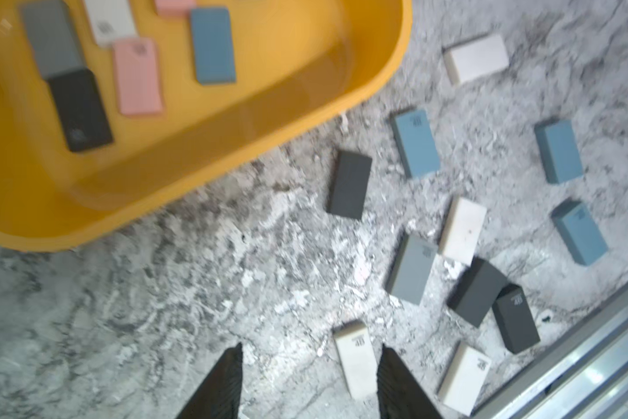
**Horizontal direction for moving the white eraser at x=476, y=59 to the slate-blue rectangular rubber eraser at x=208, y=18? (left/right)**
Left

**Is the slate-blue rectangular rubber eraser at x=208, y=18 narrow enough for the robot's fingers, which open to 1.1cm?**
No

